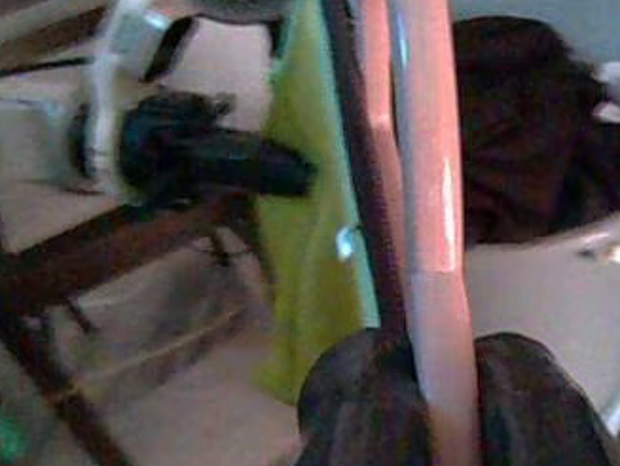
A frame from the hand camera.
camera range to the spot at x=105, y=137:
39.6 cm.
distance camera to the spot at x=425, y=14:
8.4 cm.
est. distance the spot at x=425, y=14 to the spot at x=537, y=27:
72.5 cm.
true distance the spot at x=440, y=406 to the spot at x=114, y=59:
36.6 cm.
